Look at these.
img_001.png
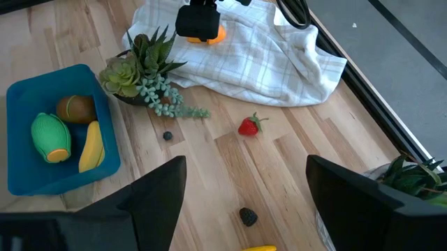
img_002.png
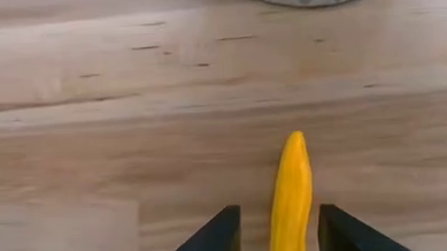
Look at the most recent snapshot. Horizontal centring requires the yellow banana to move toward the left.
